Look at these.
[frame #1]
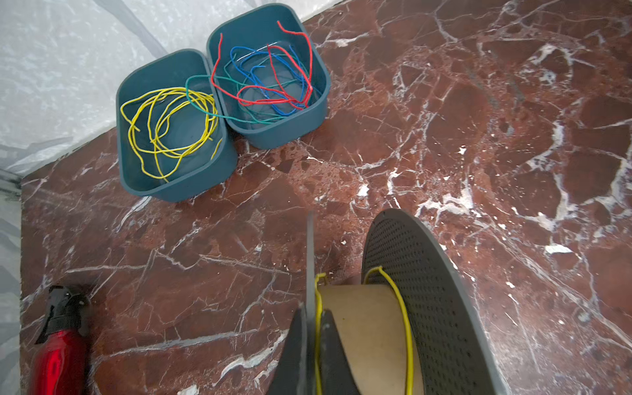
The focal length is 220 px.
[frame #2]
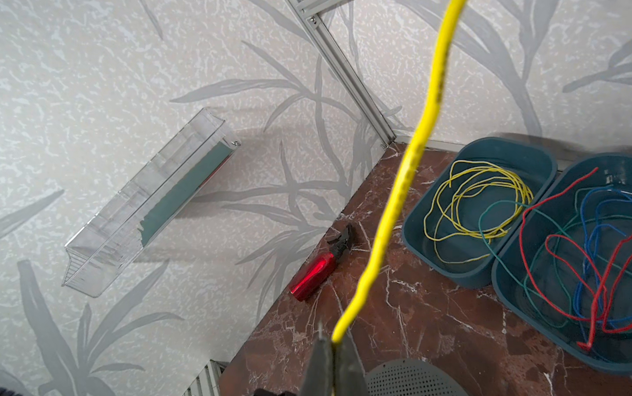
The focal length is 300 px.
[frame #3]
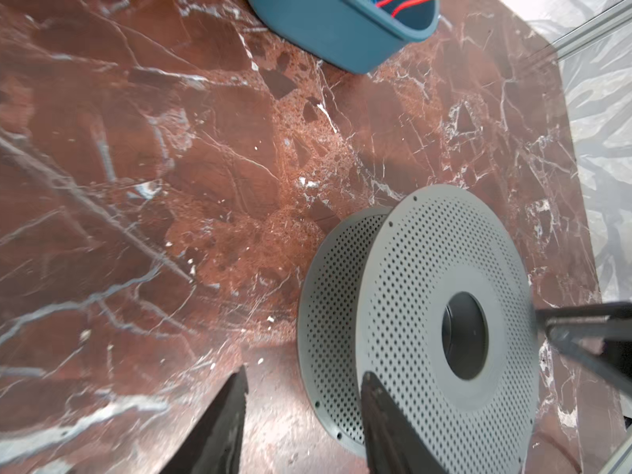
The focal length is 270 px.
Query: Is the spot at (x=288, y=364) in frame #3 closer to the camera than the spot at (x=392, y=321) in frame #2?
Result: yes
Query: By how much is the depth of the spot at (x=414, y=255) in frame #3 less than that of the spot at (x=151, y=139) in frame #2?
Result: 0.428 m
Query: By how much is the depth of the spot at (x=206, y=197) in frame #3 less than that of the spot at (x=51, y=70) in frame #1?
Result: 0.200 m
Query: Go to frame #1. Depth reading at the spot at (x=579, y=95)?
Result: 0.335 m
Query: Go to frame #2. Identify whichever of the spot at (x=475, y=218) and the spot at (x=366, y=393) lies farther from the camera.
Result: the spot at (x=475, y=218)
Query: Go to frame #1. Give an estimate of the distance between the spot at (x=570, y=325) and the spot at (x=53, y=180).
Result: 0.818 m
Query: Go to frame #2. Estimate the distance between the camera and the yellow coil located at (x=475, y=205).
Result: 0.532 m
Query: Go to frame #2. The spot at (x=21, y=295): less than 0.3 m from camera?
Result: no
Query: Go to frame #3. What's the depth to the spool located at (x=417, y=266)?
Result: 0.170 m
